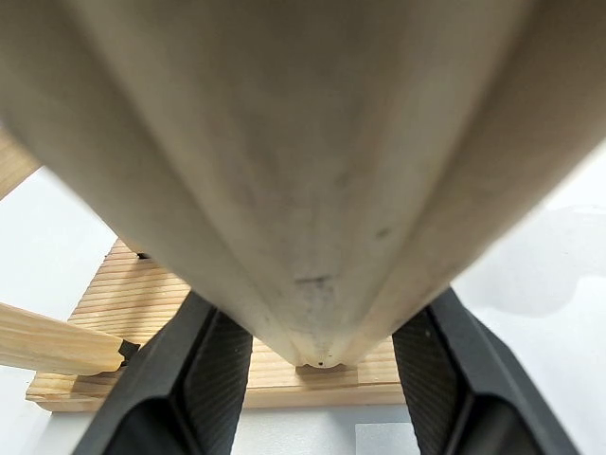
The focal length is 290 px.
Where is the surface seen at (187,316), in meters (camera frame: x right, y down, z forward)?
(-0.028, 0.015, 0.064)

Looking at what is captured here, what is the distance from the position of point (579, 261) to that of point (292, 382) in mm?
196

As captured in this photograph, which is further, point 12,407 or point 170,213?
point 12,407

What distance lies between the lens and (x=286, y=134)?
3.0cm

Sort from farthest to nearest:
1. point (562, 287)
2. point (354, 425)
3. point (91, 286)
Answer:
point (91, 286), point (562, 287), point (354, 425)

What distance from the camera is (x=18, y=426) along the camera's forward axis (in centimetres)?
16.8

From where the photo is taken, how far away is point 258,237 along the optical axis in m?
0.05

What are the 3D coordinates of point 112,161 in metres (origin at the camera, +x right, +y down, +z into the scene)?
(-0.024, -0.010, 0.034)

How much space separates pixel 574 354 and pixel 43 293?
1.219 ft

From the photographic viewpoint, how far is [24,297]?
9.29 inches

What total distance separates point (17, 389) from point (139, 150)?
252 millimetres

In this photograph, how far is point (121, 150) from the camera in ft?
0.11

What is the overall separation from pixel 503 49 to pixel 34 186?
49.3 centimetres

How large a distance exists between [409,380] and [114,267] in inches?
9.94

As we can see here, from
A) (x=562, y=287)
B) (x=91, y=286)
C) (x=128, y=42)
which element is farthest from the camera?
(x=91, y=286)

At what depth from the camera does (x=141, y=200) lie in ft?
0.13

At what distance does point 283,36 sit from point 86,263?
300mm

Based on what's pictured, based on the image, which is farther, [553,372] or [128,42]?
[553,372]

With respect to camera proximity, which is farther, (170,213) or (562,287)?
(562,287)

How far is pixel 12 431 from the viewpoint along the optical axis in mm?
166

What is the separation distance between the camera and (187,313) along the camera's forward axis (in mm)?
65

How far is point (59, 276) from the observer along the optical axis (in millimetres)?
245

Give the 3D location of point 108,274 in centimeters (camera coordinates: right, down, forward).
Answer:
(-16.7, 2.2, 23.5)
